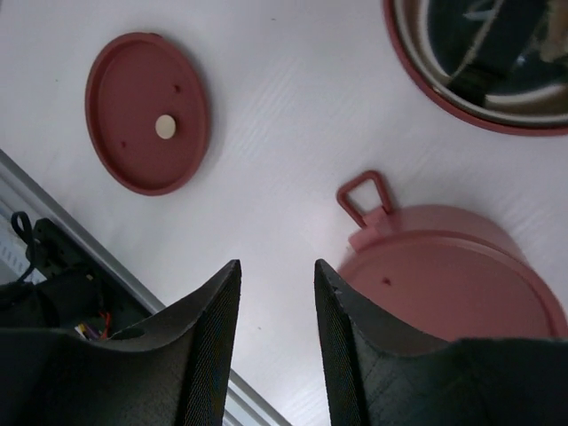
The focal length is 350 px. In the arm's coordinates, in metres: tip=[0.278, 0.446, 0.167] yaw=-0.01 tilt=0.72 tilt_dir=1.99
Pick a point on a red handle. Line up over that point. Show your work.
Red handle: pixel (369, 175)
Spot straight below the gripper: (339, 202)
Offset right in the image ≈ 0.024 m
Offset up in the image ≈ 0.023 m
Image right, in the arm's axes = (cos(yaw), sin(yaw)) = (cos(-0.01), sin(-0.01)) = (1.000, -0.010)
Image up, in the arm's axes = (-sin(yaw), cos(yaw)) = (0.010, 1.000)
Move = offset right × image right + offset up × image up = 0.024 × (1.000, -0.010) + 0.023 × (0.010, 1.000) = (0.024, 0.023) m
Goal = tip + move = (0.278, 0.446) + (0.024, 0.023) = (0.302, 0.469) m
Length of the move = √(0.024² + 0.023²) = 0.033 m
Lined up before moving (within 0.02 m)? 0.033 ≥ 0.02, so no
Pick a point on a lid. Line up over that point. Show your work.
Lid: pixel (146, 110)
Spot straight below the gripper: (339, 202)
Offset right in the image ≈ -0.184 m
Offset up in the image ≈ 0.074 m
Image right, in the arm's axes = (cos(yaw), sin(yaw)) = (cos(-0.01), sin(-0.01)) = (1.000, -0.010)
Image up, in the arm's axes = (-sin(yaw), cos(yaw)) = (0.010, 1.000)
Move = offset right × image right + offset up × image up = -0.184 × (1.000, -0.010) + 0.074 × (0.010, 1.000) = (-0.183, 0.076) m
Goal = tip + move = (0.278, 0.446) + (-0.183, 0.076) = (0.095, 0.522) m
Length of the move = √((-0.183)² + 0.076²) = 0.198 m
Lined up before moving (within 0.02 m)? 0.198 ≥ 0.02, so no
